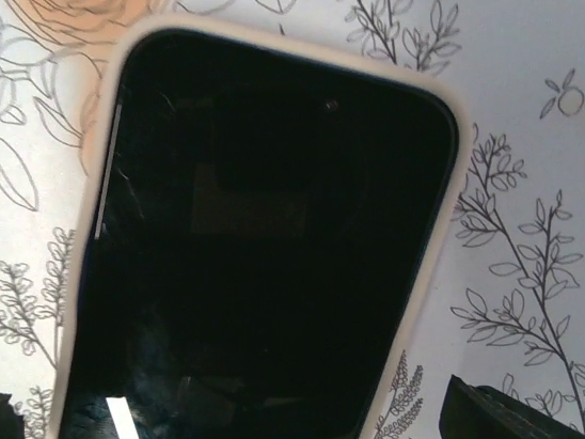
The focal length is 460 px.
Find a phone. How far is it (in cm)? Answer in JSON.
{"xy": [278, 169], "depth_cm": 10.3}
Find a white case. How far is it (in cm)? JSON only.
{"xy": [315, 52], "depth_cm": 9.9}
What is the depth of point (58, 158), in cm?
10.6
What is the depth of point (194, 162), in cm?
10.3
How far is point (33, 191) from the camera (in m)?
0.108
